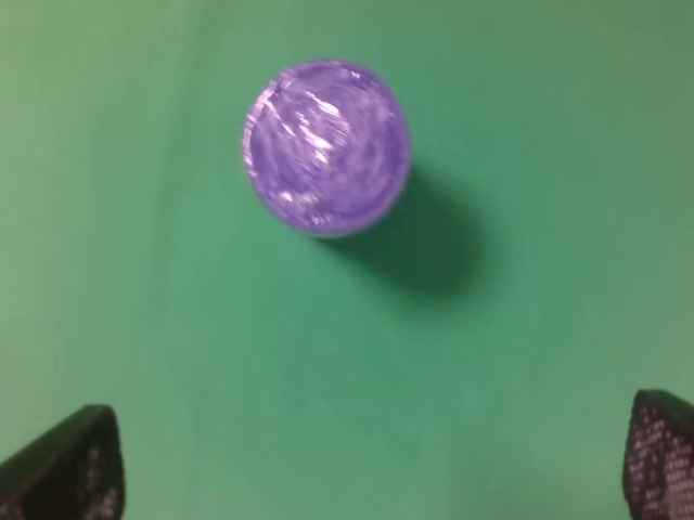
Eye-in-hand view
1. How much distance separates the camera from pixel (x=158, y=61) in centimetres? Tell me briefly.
The z-distance from the camera to pixel (x=158, y=61) is 35.8 centimetres.
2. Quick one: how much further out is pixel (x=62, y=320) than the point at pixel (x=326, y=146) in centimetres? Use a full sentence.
Relative to the camera, pixel (x=62, y=320) is deeper than the point at pixel (x=326, y=146) by 11.5 centimetres.
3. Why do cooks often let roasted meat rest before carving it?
Resting helps the meat hold on to its juices when it is cut.
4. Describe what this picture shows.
A shiny, round-topped purple object sits on a plain green surface, with dark gripper fingertips showing at the two lower corners.
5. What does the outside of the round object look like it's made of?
Shiny plastic film or tape
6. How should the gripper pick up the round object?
Grip its opposite sides gently
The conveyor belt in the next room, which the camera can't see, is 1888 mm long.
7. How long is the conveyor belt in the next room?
The conveyor belt is 1888 mm long.
